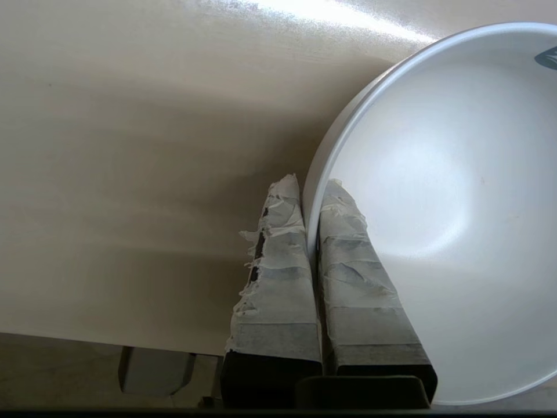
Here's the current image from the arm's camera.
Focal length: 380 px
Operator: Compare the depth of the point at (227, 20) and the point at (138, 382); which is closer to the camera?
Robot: the point at (227, 20)
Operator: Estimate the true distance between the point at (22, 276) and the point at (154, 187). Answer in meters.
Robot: 0.080 m
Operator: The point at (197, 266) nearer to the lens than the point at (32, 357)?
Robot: yes
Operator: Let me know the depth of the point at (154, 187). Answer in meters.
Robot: 0.179 m
